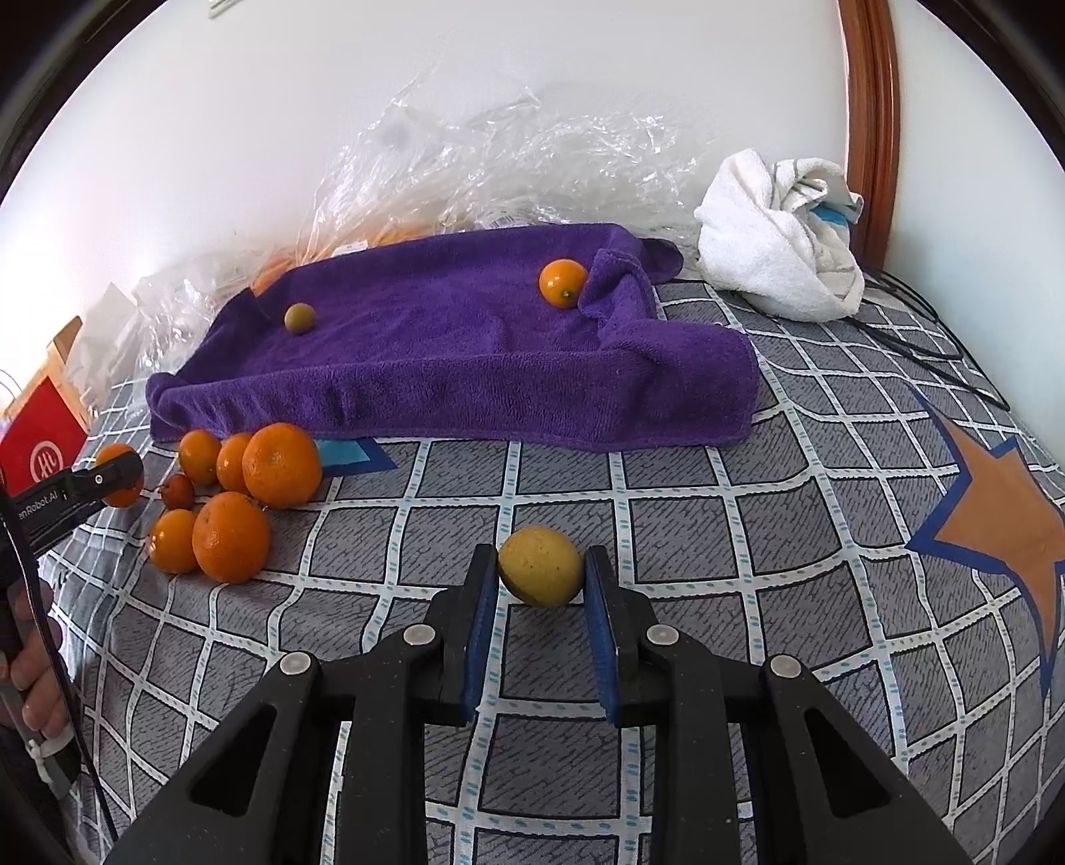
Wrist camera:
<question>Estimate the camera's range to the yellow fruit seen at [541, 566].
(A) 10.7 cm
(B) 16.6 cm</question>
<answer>A</answer>
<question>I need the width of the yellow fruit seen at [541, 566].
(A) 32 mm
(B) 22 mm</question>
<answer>B</answer>
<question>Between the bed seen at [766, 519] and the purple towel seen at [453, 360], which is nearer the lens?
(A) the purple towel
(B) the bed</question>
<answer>B</answer>
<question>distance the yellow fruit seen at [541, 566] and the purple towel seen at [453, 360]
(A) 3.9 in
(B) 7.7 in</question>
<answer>A</answer>
